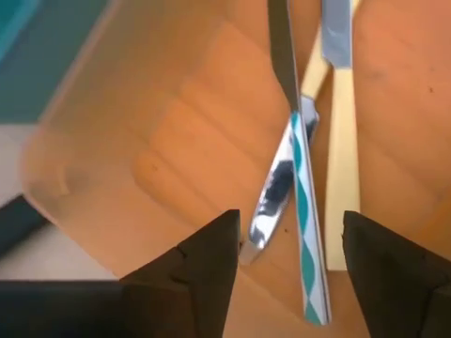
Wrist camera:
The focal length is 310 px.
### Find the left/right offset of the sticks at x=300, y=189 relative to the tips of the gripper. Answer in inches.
right: 0.3 in

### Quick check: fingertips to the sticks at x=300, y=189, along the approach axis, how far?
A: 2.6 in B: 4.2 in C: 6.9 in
A

